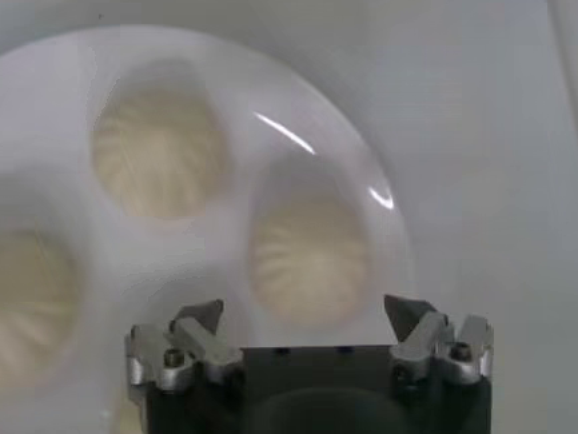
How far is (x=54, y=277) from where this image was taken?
247 millimetres

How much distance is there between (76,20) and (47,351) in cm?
21.3

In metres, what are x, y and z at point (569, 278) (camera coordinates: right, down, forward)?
(0.231, 0.050, 0.356)

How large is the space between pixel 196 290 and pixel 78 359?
77 mm

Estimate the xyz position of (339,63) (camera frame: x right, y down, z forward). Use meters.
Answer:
(0.039, -0.118, 0.338)

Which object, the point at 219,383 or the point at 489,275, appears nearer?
the point at 219,383

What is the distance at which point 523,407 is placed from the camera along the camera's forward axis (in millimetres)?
325

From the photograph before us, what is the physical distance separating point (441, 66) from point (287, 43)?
0.132m

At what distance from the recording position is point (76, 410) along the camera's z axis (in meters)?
0.250

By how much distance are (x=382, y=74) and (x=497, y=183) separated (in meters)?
0.129

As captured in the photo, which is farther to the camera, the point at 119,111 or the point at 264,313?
the point at 264,313

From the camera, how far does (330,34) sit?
341 mm

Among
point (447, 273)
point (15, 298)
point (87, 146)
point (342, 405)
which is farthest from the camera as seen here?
point (447, 273)

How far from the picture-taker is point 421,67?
0.357 meters

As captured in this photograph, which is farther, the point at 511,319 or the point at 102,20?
the point at 511,319

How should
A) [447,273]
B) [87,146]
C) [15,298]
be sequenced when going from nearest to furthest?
[15,298]
[87,146]
[447,273]

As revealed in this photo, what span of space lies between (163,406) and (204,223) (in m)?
0.160

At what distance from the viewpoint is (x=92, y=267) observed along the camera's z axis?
265 mm

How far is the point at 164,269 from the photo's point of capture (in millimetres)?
277

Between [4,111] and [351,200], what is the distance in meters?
0.220

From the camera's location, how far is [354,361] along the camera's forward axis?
0.158 meters

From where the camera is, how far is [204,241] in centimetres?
28.6

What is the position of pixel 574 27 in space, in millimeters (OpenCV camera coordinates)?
(264, -175, 398)
